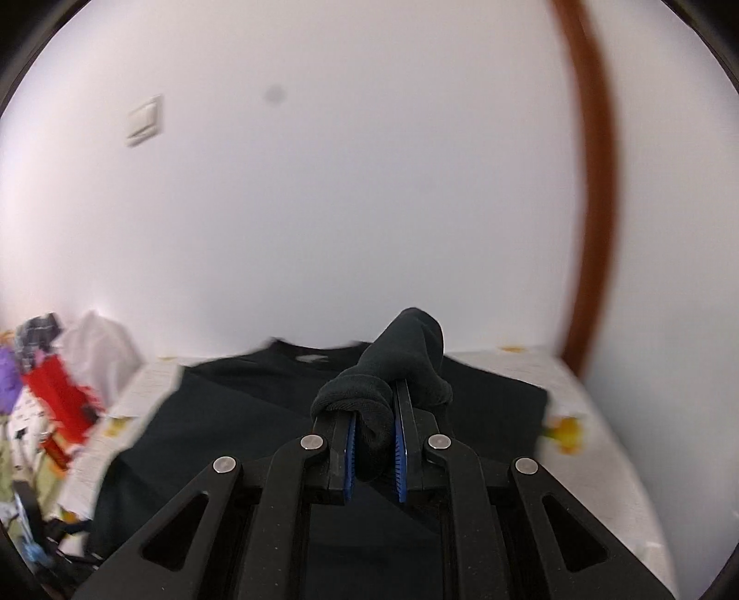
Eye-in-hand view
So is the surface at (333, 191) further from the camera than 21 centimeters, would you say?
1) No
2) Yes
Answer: 2)
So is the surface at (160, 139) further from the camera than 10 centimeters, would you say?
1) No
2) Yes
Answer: 2)
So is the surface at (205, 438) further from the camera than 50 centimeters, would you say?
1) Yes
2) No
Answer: 2)
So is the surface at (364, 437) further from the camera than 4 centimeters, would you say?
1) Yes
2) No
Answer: 1)
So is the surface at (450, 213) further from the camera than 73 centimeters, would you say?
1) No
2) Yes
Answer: 1)
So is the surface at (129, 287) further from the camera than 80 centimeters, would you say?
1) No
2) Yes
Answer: 1)
